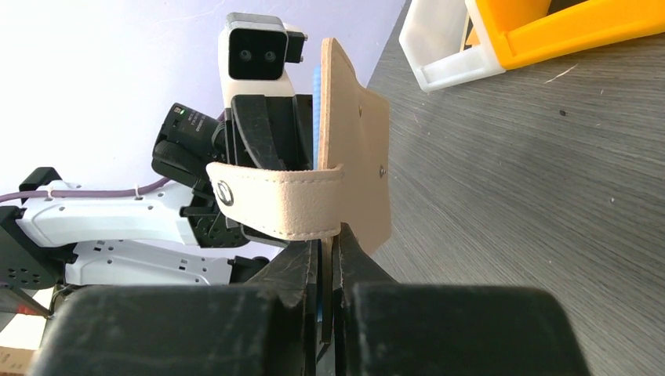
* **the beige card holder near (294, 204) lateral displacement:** 9 mm left
